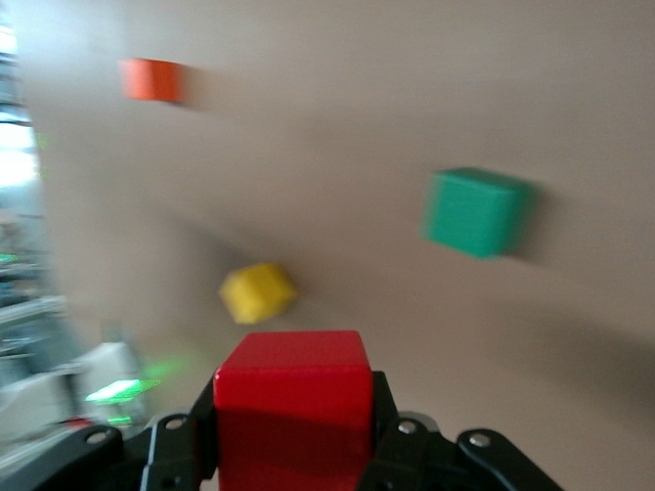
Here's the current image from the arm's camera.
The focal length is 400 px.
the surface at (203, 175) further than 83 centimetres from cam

no

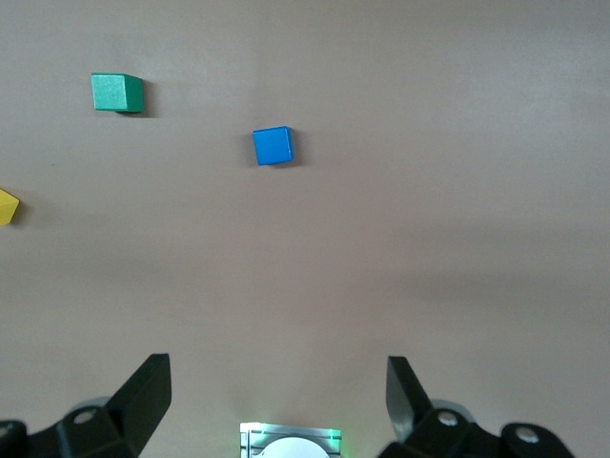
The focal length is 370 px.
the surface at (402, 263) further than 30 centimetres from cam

yes

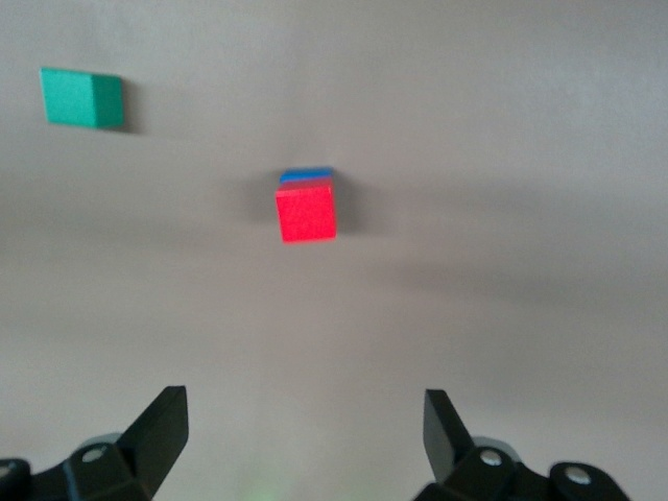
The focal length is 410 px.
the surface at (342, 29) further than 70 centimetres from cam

no

